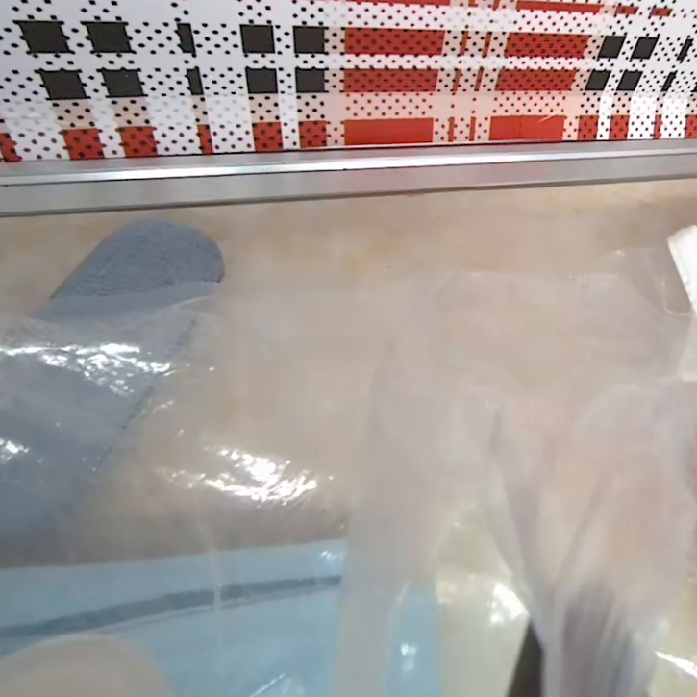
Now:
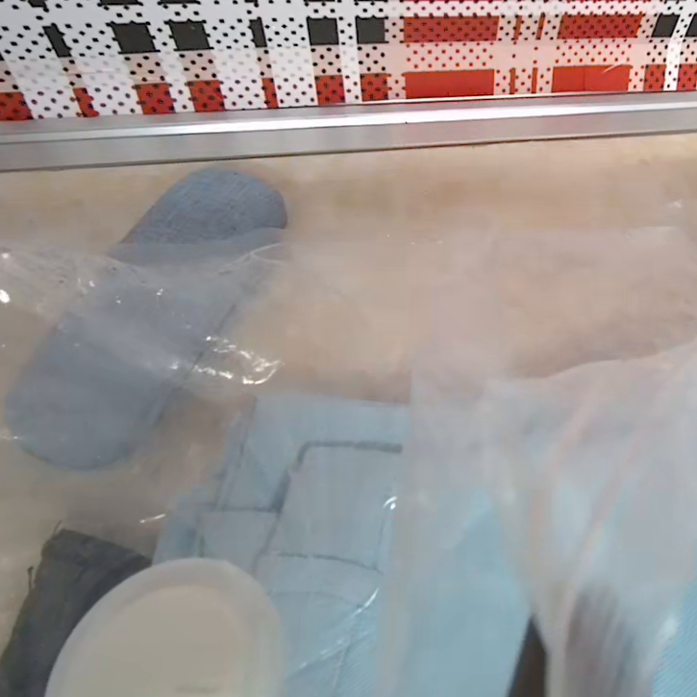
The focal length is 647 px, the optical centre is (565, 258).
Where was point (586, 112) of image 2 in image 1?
[522, 160]
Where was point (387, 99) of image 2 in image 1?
[326, 145]
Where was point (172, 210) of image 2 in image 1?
[105, 263]
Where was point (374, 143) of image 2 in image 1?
[311, 190]
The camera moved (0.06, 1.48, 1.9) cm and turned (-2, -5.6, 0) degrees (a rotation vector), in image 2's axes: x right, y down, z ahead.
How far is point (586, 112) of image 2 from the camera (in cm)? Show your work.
Match in image 1: (522, 160)
Lens distortion: small, but non-square pixels can throw off triangulation
Depth ≈ 51.3 cm
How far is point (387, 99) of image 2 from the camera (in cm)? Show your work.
Match in image 1: (326, 145)
Lens distortion: small, but non-square pixels can throw off triangulation
Depth ≈ 49.4 cm
